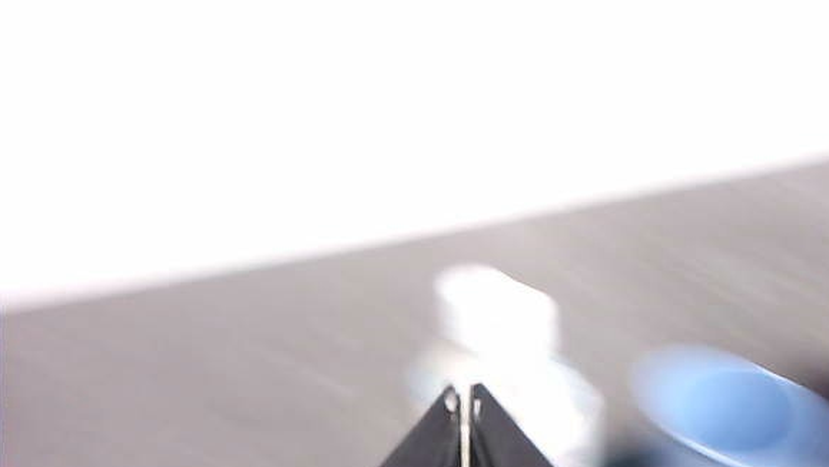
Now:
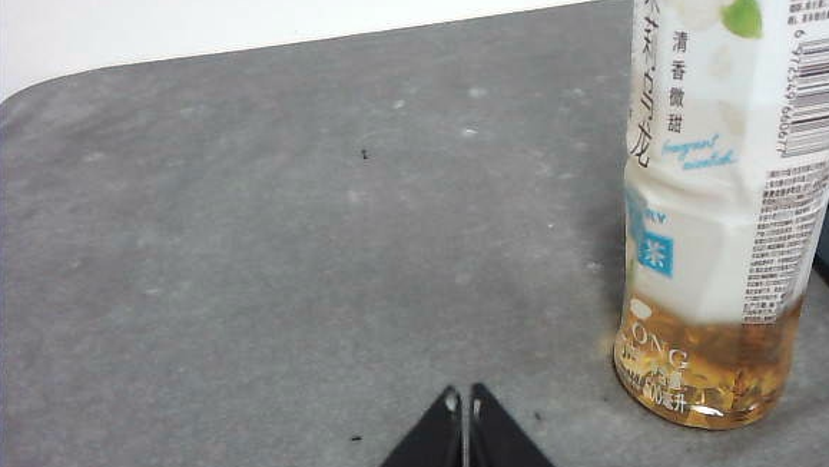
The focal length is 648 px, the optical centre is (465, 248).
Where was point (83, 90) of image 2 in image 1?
out of view
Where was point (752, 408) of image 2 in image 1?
out of view
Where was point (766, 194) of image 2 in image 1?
out of view
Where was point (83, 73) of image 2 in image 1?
out of view
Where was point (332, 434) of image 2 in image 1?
out of view
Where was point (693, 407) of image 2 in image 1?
out of view
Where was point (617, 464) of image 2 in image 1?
out of view
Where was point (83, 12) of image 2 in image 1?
out of view
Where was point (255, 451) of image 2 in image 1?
out of view
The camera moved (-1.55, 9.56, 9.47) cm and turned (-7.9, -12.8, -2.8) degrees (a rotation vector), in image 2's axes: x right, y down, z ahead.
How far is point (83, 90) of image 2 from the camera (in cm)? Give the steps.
Same point in image 1: out of view, so can't triangulate
Depth ≈ 61.7 cm
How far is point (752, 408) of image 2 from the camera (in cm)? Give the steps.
Same point in image 1: out of view, so can't triangulate
Depth ≈ 24.6 cm
